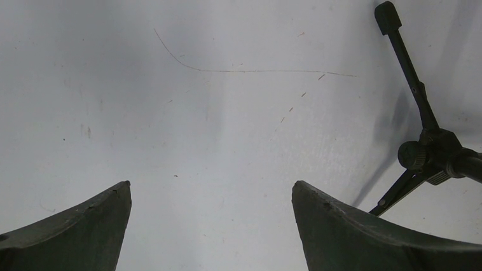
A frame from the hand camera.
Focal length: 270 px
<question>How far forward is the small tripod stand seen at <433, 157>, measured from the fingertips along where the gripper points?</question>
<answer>roughly 1.8 in</answer>
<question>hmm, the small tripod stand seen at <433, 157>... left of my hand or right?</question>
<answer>right</answer>
